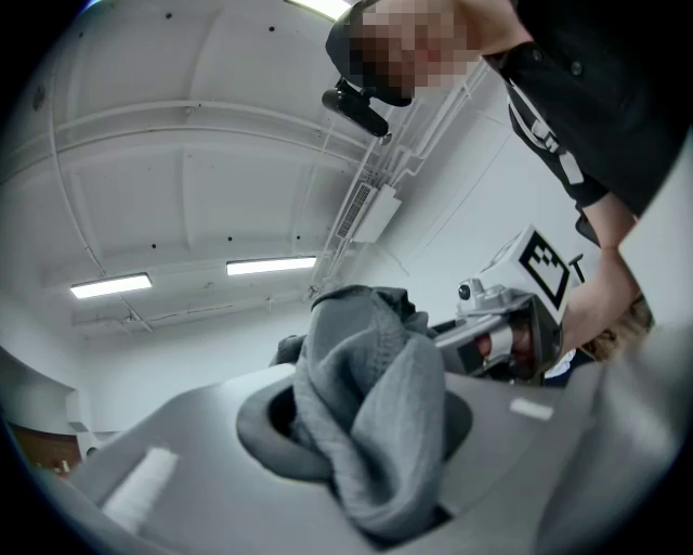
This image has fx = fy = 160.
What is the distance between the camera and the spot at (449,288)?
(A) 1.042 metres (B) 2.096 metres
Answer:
(B)
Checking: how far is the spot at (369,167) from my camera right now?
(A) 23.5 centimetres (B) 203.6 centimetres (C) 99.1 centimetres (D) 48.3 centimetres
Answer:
(B)
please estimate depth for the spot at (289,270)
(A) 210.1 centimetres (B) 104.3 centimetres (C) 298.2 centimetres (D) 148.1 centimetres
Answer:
(C)
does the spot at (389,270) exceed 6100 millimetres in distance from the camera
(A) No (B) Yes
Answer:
(A)
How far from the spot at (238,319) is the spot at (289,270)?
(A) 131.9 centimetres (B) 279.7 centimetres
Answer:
(A)
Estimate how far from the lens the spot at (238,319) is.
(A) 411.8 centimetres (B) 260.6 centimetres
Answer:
(B)
